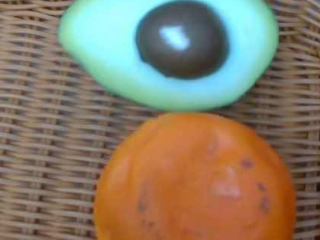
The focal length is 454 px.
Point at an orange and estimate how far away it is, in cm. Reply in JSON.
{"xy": [196, 196], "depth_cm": 15.2}
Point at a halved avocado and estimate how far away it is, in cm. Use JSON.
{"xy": [169, 34], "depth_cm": 17.7}
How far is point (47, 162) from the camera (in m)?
0.219
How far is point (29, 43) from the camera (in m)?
0.239
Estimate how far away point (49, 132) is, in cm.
22.3
